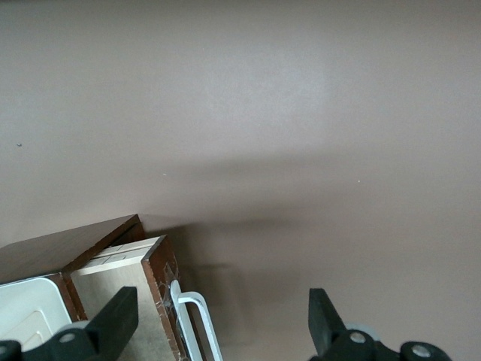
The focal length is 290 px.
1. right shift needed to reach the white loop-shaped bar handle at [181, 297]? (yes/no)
no
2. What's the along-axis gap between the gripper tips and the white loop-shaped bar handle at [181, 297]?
~20.1 cm
